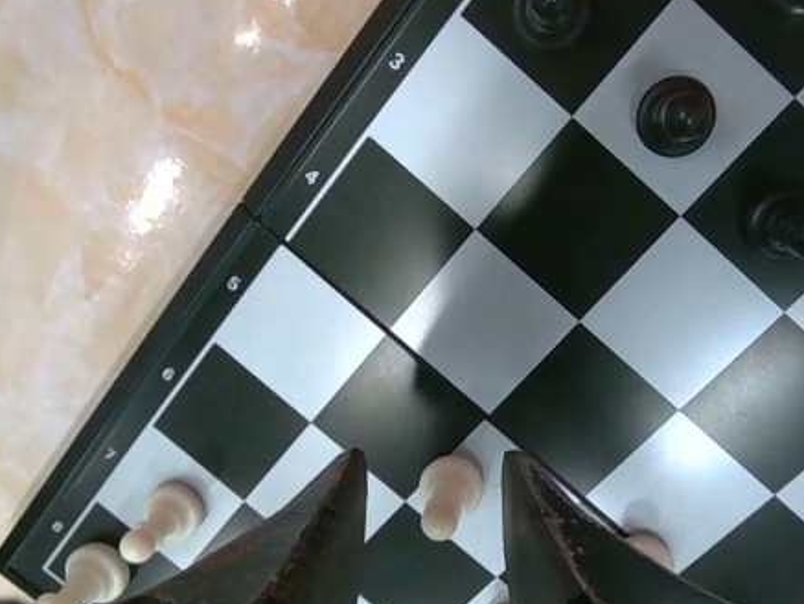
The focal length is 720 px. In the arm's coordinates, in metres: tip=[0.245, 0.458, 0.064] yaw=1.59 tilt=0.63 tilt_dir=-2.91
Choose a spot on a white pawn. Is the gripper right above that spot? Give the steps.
White pawn: at (177, 511)
Where the gripper would land: (454, 420)
Offset right in the picture ≈ -0.073 m
Offset up in the picture ≈ -0.029 m
Picture right, in the arm's axes = (cos(yaw), sin(yaw)) = (cos(1.59), sin(1.59)) = (-0.019, 1.000)
Picture up, in the arm's axes = (-sin(yaw), cos(yaw)) = (-1.000, -0.019)
Move = offset right × picture right + offset up × picture up = -0.073 × (-0.019, 1.000) + (-0.029) × (-1.000, -0.019) = (0.030, -0.072) m
Goal = tip + move = (0.245, 0.458) + (0.030, -0.072) = (0.275, 0.386) m
Length of the move = √(0.030² + (-0.072)²) = 0.078 m
Lined up (within 0.02 m)? 0.078 ≥ 0.02, so no
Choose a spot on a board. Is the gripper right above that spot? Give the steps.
Board: at (462, 262)
Where the gripper would land: (454, 420)
Offset right in the picture ≈ 0.002 m
Offset up in the picture ≈ 0.039 m
Picture right, in the arm's axes = (cos(yaw), sin(yaw)) = (cos(1.59), sin(1.59)) = (-0.019, 1.000)
Picture up, in the arm's axes = (-sin(yaw), cos(yaw)) = (-1.000, -0.019)
Move = offset right × picture right + offset up × picture up = 0.002 × (-0.019, 1.000) + 0.039 × (-1.000, -0.019) = (-0.039, 0.001) m
Goal = tip + move = (0.245, 0.458) + (-0.039, 0.001) = (0.206, 0.459) m
Length of the move = √((-0.039)² + 0.001²) = 0.039 m
Lined up (within 0.02 m)? 0.039 ≥ 0.02, so no
